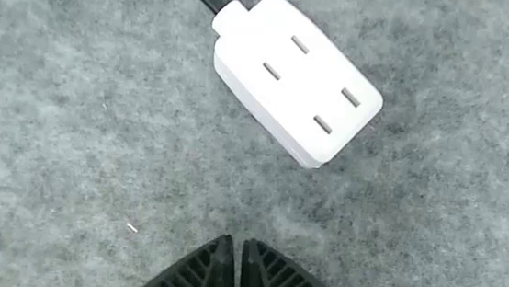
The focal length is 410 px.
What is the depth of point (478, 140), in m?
0.151
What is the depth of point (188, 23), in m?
0.144
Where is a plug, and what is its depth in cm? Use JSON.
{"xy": [281, 67], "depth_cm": 12.6}
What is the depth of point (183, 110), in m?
0.141
